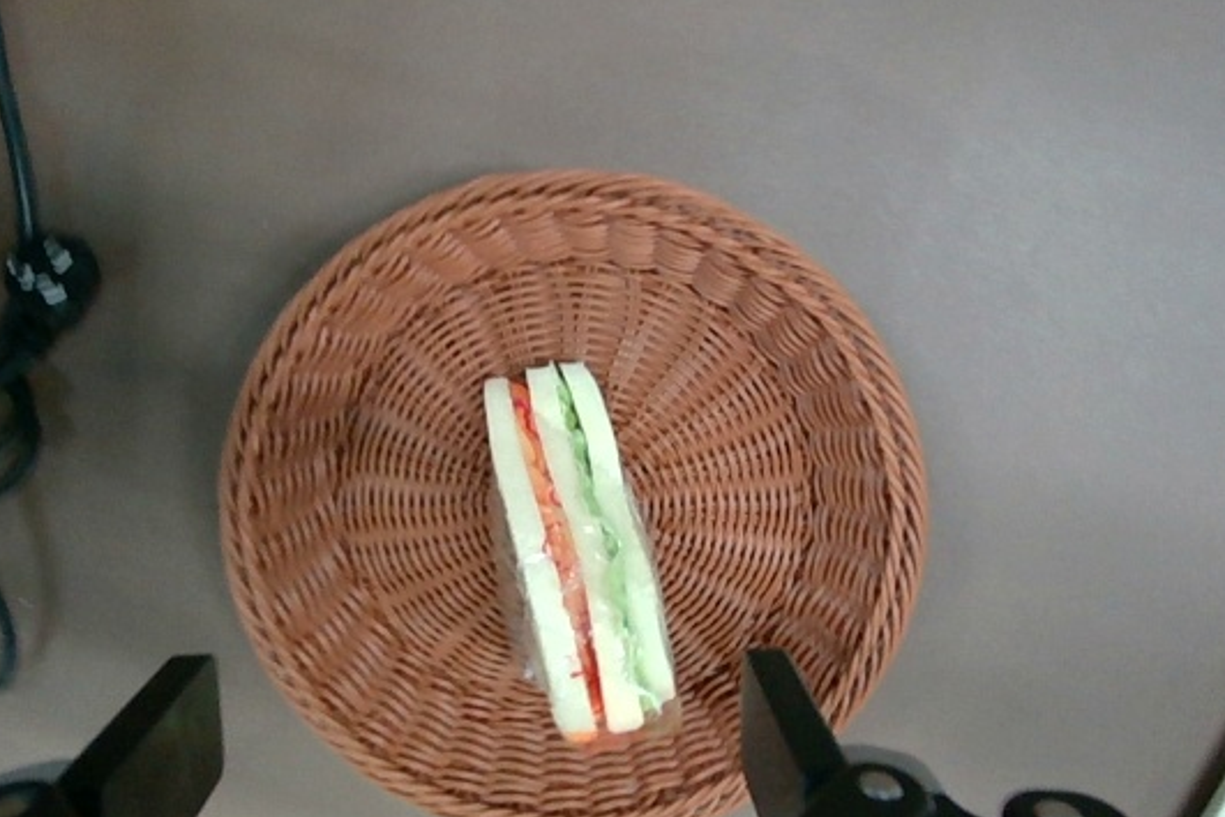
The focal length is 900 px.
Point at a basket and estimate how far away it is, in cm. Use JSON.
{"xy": [349, 499], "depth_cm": 41.4}
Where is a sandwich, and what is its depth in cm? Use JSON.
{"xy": [580, 552], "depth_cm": 33.8}
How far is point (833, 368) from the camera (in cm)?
36.7
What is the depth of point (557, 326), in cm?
39.9
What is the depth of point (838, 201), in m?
0.40
